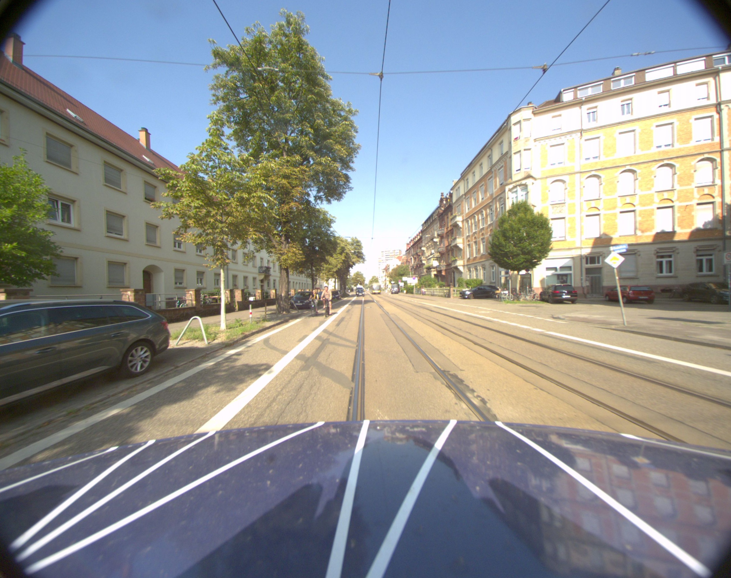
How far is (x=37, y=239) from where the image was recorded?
8.25 metres

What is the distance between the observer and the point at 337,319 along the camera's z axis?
551 inches

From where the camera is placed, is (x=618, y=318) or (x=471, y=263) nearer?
(x=618, y=318)

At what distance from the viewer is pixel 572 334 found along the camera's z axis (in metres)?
8.68

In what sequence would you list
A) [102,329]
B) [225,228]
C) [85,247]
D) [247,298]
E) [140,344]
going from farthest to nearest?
[247,298] > [85,247] > [225,228] > [140,344] > [102,329]

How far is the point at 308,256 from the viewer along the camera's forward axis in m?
27.8

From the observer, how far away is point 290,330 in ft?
35.0

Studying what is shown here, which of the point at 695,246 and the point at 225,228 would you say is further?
the point at 695,246

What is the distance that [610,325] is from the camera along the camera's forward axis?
1005 cm

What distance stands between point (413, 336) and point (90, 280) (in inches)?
702

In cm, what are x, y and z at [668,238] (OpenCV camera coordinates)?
(2744, -481, 2338)

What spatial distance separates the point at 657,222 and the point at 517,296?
575 inches

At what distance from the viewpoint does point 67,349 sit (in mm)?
3742

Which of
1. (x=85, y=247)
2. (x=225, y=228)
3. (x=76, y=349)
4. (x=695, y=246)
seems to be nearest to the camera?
(x=76, y=349)

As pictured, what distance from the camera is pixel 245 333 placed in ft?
29.6

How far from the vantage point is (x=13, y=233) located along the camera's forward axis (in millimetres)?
8204

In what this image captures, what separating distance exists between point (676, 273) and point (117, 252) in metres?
43.9

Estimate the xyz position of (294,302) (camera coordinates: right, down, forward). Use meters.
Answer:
(-5.72, 0.88, 20.22)

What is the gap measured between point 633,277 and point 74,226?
42.3 meters

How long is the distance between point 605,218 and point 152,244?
1550 inches

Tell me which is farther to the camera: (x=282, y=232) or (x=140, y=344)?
(x=282, y=232)

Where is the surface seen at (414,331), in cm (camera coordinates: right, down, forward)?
(178, 149, 960)

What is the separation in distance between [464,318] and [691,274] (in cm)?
2591
